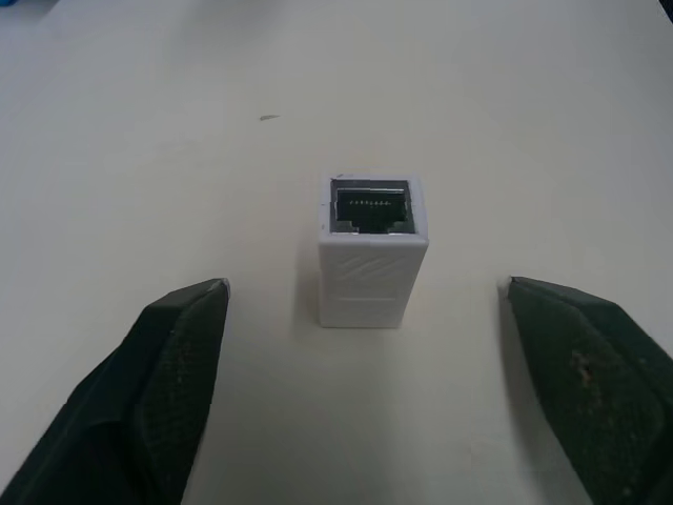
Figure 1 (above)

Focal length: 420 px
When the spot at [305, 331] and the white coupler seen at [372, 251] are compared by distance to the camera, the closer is the white coupler seen at [372, 251].
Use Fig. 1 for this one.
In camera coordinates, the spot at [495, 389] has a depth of 94 millimeters.
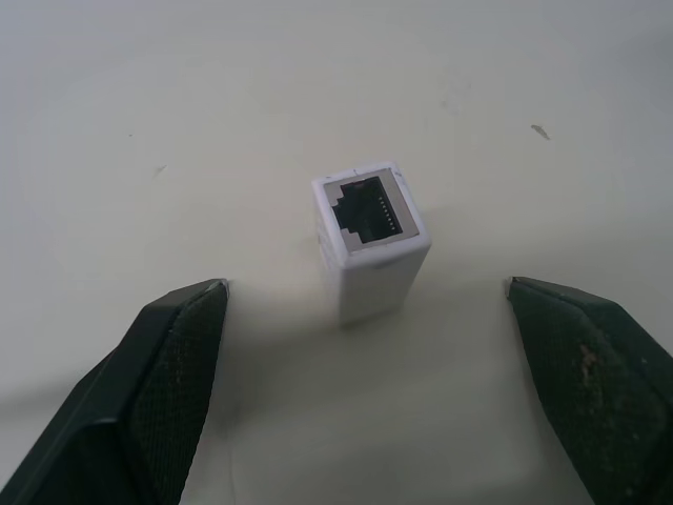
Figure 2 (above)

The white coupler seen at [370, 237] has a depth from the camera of 80 millimeters.
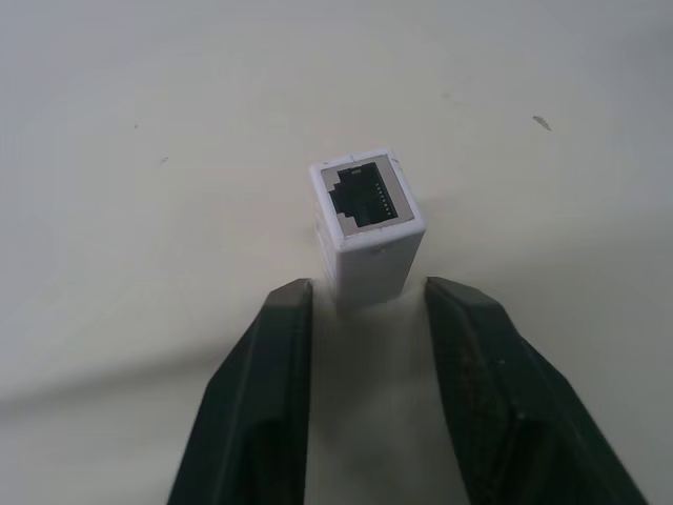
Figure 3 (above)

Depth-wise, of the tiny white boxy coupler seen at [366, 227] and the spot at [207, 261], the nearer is the tiny white boxy coupler seen at [366, 227].
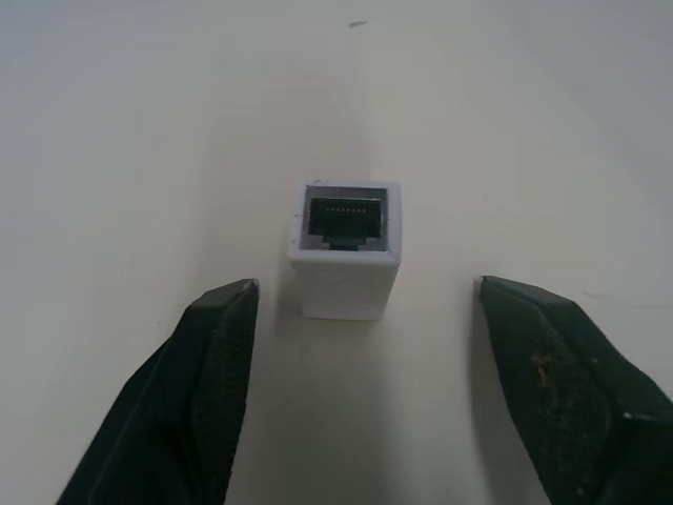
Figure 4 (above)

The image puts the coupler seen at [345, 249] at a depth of 79 millimeters.
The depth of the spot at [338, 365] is 96 millimeters.
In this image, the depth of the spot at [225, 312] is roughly 78 millimeters.
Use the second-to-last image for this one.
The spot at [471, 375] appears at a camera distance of 71 millimeters.
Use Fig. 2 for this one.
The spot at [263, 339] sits 97 millimeters from the camera.
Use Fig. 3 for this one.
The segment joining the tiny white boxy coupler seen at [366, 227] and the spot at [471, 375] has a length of 33 millimeters.
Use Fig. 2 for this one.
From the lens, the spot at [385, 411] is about 90 millimeters away.
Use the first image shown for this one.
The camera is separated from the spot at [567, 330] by 75 millimeters.
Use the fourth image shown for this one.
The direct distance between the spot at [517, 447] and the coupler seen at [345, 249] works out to 56 millimeters.
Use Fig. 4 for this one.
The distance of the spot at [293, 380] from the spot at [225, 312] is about 27 millimeters.
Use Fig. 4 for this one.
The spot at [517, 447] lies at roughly 86 millimeters from the camera.
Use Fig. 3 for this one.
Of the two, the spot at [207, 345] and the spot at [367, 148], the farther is the spot at [367, 148].
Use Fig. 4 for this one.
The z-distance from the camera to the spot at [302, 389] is 94 millimeters.
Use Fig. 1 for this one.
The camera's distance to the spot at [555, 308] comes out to 79 millimeters.
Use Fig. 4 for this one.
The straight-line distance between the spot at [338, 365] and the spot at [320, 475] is 23 millimeters.
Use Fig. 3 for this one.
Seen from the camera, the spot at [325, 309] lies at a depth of 102 millimeters.
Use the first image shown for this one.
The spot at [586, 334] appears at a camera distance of 69 millimeters.
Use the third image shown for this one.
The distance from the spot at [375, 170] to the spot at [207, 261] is 51 millimeters.
